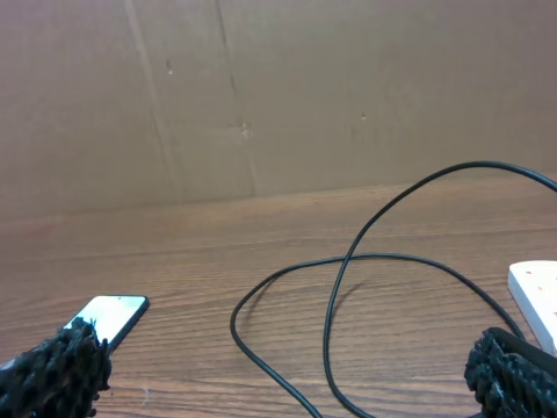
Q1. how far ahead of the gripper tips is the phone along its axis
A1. Approx. 25.3 cm

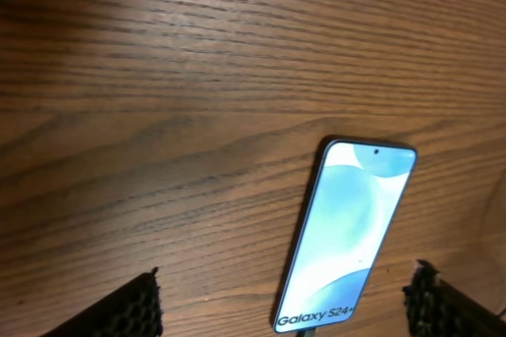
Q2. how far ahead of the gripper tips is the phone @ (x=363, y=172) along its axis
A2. Approx. 11.5 cm

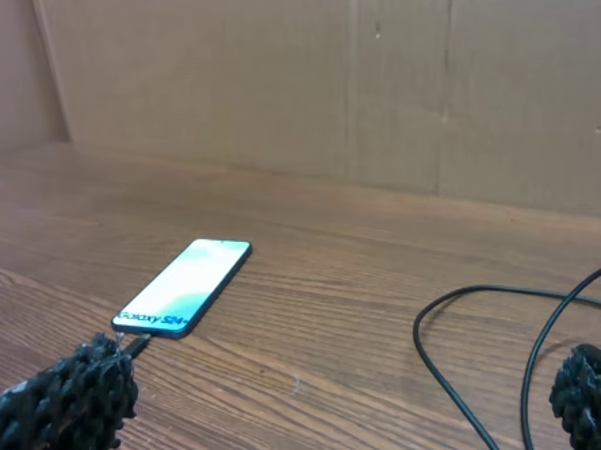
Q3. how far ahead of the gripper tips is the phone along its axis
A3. Approx. 25.0 cm

